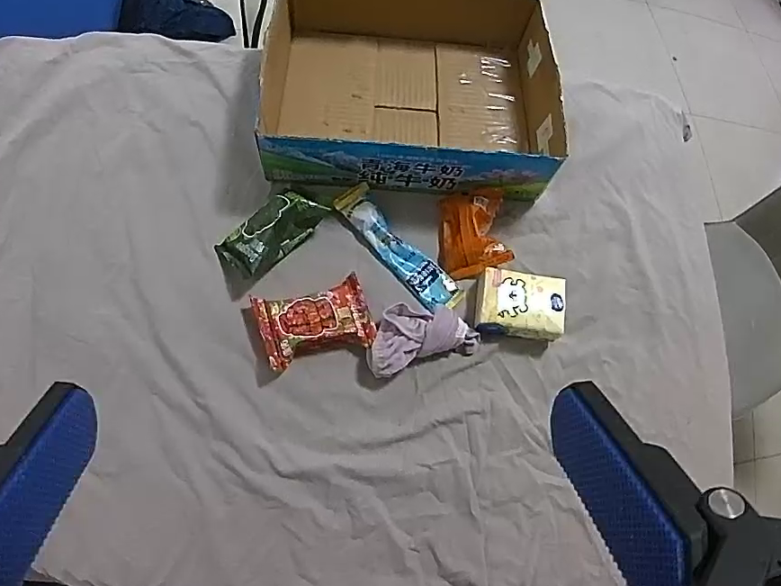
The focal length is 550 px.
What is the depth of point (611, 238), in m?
0.564
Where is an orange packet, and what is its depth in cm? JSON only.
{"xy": [470, 233], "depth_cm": 53.4}
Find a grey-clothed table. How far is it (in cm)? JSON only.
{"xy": [49, 242], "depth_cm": 53.9}
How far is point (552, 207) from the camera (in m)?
0.576
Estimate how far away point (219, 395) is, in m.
0.477
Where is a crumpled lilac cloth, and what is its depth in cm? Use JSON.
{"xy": [414, 338], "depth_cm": 48.1}
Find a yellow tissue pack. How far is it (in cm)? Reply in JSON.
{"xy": [522, 305], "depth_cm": 49.5}
